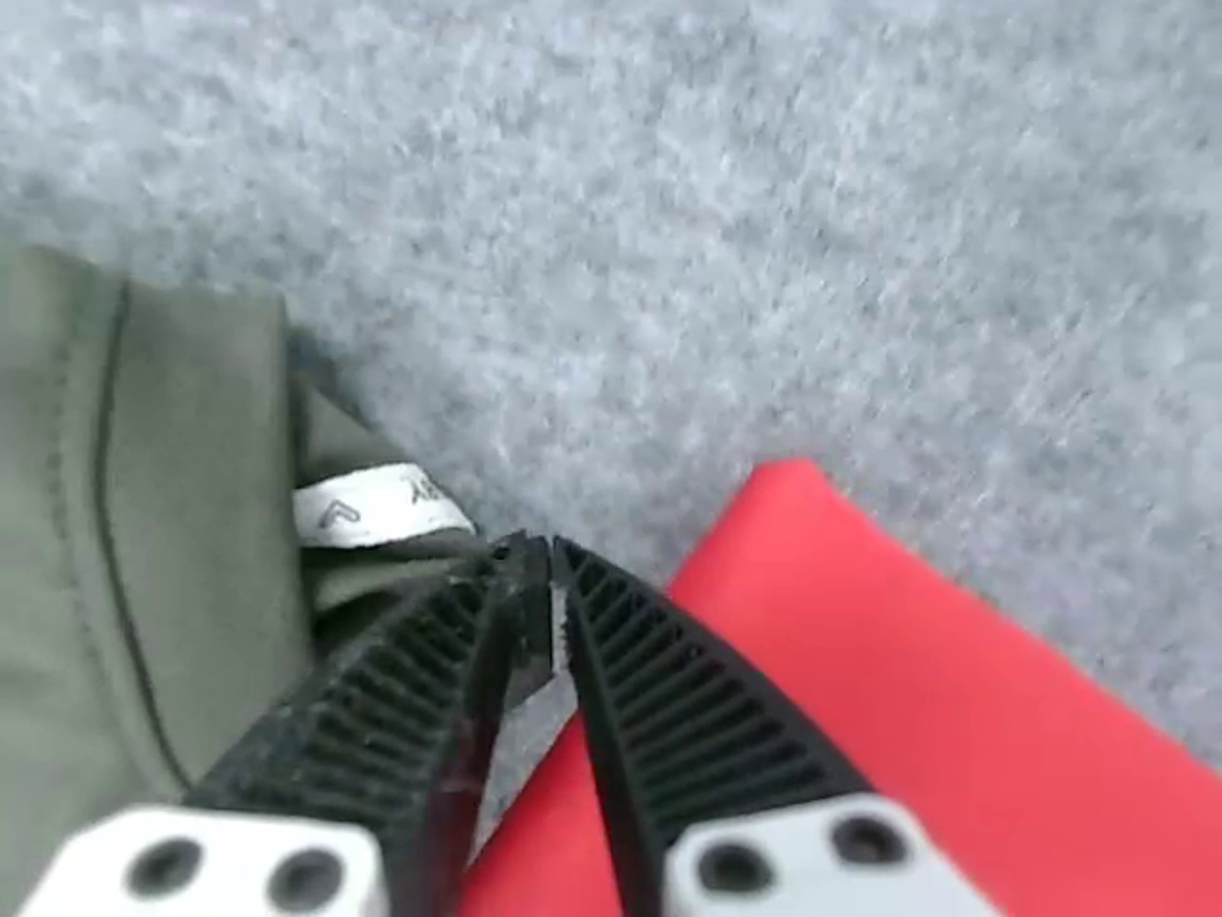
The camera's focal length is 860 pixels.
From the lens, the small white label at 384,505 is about 11.5 cm away.
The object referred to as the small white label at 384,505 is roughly 2.1 cm long.
